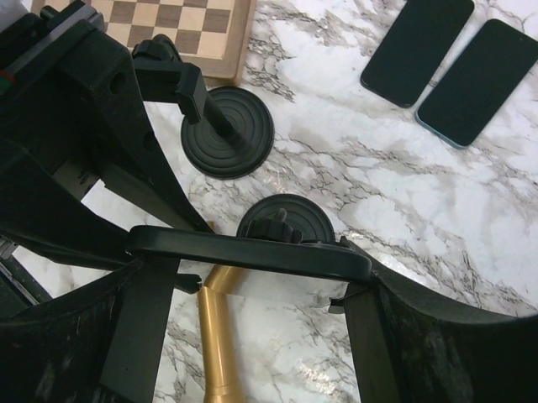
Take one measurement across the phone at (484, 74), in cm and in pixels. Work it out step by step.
Real span ~ 14.9 cm
Opposite edges: (438, 134), (519, 31)
Apparent span = sqrt((519 - 438)**2 + (134 - 31)**2) = 131 px
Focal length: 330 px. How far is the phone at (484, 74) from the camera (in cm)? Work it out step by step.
Depth = focal length * real span / apparent span = 330 * 14.9 / 131 = 37.5 cm
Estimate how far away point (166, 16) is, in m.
0.401
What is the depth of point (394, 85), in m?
0.379
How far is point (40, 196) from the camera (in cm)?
10.2
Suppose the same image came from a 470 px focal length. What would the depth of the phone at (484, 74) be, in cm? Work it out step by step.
Depth = focal length * real span / apparent span = 470 * 14.9 / 131 = 53.5 cm
